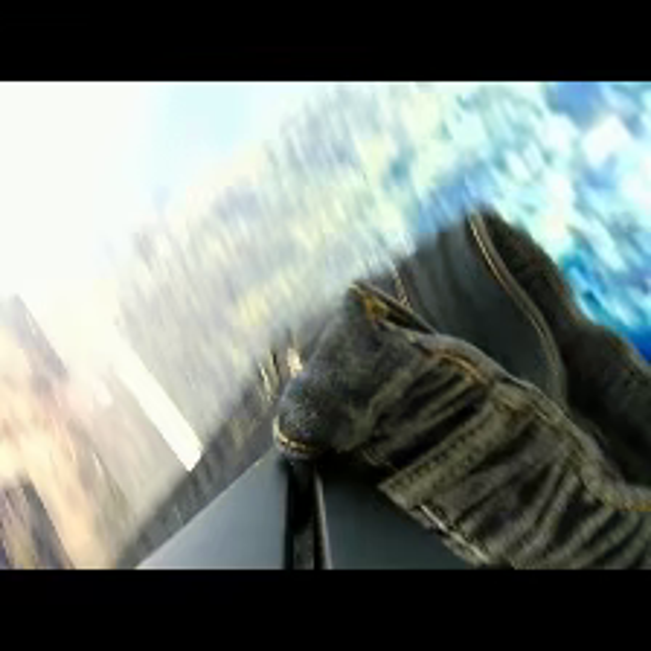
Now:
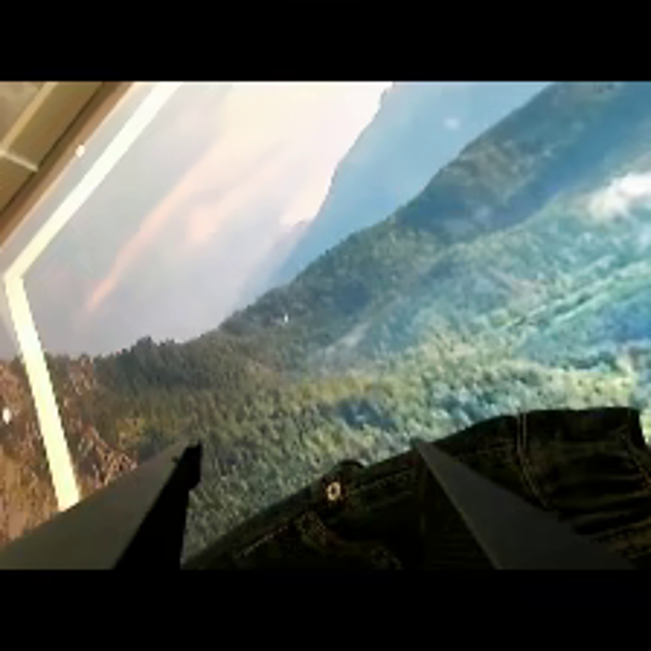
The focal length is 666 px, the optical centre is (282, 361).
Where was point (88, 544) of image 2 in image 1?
on the gripper
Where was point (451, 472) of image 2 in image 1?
on the gripper
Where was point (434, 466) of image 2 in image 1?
on the gripper
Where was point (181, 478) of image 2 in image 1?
on the gripper
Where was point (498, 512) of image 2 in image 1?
on the gripper
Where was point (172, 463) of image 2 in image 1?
on the gripper
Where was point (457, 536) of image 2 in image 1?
on the gripper
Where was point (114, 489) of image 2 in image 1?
on the gripper
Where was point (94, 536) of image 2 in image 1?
on the gripper
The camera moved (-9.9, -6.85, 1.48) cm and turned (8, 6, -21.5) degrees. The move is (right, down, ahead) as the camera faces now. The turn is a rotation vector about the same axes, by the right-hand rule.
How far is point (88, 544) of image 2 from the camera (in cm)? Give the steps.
Same point in image 1: it moves with the camera, so can't triangulate
Depth ≈ 10.6 cm
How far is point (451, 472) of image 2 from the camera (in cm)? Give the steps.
Same point in image 1: it moves with the camera, so can't triangulate
Depth ≈ 14.3 cm
